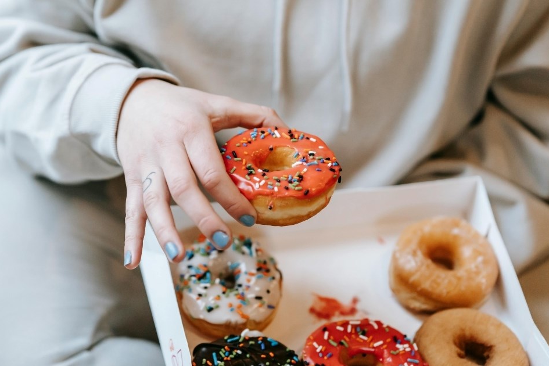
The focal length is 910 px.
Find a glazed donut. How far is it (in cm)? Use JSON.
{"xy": [282, 173], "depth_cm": 65.4}
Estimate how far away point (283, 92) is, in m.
0.780
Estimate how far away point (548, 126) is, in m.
0.749
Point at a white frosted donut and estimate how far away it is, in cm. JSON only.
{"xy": [228, 287], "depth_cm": 78.8}
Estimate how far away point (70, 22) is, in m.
0.782
